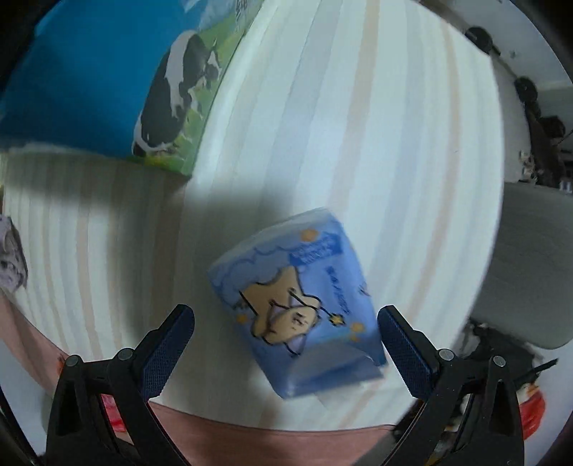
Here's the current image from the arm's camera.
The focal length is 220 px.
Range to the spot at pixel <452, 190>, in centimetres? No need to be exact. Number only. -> 13
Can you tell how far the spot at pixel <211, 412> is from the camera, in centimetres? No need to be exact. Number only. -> 16
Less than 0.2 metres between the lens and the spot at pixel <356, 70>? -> Yep.
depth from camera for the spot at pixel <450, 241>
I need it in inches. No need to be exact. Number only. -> 5
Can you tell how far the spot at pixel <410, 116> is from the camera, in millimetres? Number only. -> 118
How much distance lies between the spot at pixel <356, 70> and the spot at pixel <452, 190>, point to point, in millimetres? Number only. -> 113
